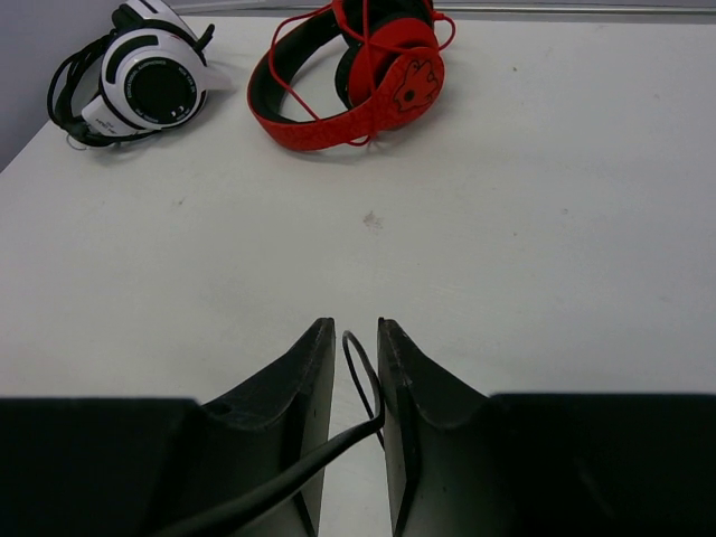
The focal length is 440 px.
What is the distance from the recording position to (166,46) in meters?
0.410

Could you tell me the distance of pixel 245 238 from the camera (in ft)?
1.225

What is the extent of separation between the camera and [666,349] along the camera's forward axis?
24.9 centimetres

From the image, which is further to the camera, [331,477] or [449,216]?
[449,216]

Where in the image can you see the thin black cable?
(380, 405)

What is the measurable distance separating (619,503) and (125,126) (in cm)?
51.8

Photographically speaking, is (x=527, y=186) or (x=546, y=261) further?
(x=527, y=186)

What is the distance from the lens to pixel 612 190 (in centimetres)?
30.9

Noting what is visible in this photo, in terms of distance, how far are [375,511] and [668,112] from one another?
351 millimetres

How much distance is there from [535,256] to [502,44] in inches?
9.27

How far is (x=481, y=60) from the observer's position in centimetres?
41.0

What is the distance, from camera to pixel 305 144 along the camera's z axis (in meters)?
0.380

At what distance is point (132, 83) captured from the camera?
409mm

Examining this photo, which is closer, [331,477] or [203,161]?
[331,477]

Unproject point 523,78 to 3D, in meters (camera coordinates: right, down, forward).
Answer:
(0.149, -0.165, 0.385)

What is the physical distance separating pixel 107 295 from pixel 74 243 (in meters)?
0.090

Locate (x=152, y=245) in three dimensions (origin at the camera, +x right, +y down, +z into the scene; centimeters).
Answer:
(-18.3, -1.9, 39.8)

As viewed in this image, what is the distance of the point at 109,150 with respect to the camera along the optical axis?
0.492 m
